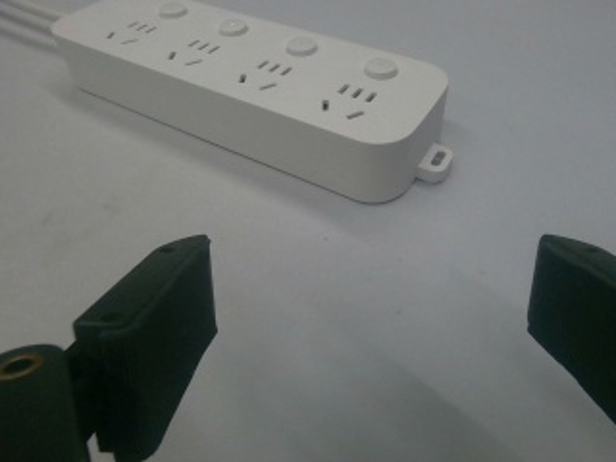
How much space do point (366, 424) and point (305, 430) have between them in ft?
0.058

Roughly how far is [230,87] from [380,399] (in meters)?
0.134

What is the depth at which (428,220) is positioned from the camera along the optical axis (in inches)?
6.58

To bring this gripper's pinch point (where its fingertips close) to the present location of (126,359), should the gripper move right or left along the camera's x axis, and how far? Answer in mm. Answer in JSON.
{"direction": "left", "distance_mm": 41}

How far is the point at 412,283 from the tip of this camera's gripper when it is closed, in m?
0.045

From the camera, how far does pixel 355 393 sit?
4.88 inches

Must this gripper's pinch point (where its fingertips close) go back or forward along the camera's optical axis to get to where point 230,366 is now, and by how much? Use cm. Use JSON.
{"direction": "forward", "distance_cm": 1.9}

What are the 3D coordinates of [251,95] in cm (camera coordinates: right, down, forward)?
(-2.3, -5.6, 17.3)

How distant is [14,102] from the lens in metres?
0.232

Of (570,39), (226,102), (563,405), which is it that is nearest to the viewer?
(563,405)

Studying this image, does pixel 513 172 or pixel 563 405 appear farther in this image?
pixel 513 172

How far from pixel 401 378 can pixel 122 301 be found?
0.088 metres

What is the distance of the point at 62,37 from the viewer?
21.3 centimetres

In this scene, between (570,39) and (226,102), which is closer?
(226,102)

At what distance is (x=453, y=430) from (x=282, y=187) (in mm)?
113

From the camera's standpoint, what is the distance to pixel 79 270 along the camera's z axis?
15.8 centimetres

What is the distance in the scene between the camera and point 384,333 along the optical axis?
0.136 meters

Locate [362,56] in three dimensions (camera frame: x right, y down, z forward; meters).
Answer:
(0.026, -0.080, 0.192)

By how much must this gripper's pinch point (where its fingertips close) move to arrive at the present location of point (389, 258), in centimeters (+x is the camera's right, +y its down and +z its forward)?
(1.7, 0.2, 4.3)

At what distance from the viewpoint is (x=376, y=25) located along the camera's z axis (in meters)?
0.285

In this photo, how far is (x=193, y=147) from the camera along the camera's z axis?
0.661 feet

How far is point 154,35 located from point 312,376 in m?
0.181

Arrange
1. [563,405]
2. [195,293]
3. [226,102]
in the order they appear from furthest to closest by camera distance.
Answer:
[226,102] > [563,405] > [195,293]

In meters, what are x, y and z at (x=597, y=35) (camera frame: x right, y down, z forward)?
(0.195, -0.131, 0.271)

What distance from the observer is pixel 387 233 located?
0.535 ft

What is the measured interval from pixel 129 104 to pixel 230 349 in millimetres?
147

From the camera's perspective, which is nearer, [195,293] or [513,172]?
[195,293]
